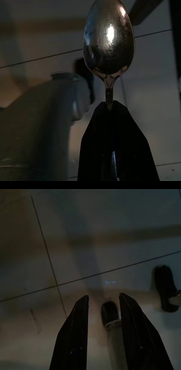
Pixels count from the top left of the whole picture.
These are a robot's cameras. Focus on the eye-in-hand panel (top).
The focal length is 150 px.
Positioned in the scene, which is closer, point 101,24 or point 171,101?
point 101,24

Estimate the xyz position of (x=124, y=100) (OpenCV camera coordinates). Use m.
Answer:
(0.142, 0.039, 0.624)

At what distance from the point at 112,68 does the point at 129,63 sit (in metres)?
0.01

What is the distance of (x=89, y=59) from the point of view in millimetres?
111

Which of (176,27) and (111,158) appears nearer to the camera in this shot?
(111,158)

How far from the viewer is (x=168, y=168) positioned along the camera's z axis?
654 millimetres

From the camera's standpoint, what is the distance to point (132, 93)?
2.021 ft

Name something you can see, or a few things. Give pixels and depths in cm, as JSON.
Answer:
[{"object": "shiny spoon", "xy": [108, 38], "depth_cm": 10.3}]

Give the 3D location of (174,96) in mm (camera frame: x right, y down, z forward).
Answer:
(333, 23, 600)

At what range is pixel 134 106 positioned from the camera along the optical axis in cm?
62.5

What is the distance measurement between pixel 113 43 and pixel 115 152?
6.8 cm

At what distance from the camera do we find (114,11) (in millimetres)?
99

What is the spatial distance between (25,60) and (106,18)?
618 mm

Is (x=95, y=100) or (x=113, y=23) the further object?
(x=95, y=100)

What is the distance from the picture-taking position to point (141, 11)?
398mm

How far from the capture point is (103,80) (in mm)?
112

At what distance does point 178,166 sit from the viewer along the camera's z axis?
0.65 m

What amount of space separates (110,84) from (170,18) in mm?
582
